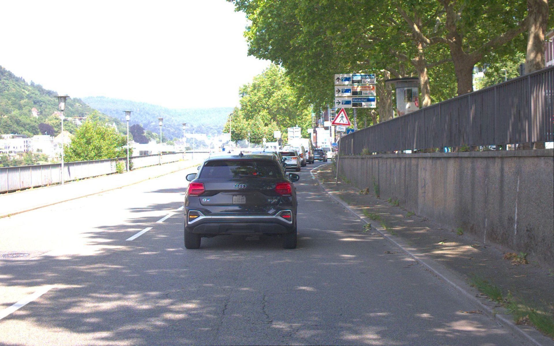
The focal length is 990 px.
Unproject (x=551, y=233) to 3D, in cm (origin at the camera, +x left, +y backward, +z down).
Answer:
(-331, -1186, 76)

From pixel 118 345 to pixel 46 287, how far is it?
3574mm

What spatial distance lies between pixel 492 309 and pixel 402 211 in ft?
47.7

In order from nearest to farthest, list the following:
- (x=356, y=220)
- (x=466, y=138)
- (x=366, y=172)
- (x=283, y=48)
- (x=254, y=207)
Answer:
(x=254, y=207) → (x=466, y=138) → (x=356, y=220) → (x=366, y=172) → (x=283, y=48)

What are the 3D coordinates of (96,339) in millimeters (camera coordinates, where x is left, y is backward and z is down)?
(1464, -8101, 1383)

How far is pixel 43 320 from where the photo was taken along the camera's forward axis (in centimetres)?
892

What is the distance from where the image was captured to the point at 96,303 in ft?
32.6

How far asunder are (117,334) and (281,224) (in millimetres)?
6672

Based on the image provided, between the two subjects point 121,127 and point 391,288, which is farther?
point 121,127

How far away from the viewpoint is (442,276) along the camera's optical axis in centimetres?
1210

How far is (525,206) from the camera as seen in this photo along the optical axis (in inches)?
515

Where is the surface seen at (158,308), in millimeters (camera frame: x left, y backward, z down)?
(1130, -9597, 1345)

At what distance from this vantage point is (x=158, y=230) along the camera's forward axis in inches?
763

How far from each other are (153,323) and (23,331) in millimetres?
1153

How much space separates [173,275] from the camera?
40.3ft

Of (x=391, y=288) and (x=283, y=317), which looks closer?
(x=283, y=317)

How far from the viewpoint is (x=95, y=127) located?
6283cm

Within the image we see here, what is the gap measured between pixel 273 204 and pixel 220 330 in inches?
256

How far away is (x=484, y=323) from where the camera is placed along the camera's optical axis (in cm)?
886

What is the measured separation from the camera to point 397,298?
1036 cm

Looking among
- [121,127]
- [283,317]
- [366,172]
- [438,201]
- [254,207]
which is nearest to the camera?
[283,317]

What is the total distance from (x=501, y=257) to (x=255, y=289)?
403 centimetres

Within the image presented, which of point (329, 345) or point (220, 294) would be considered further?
point (220, 294)
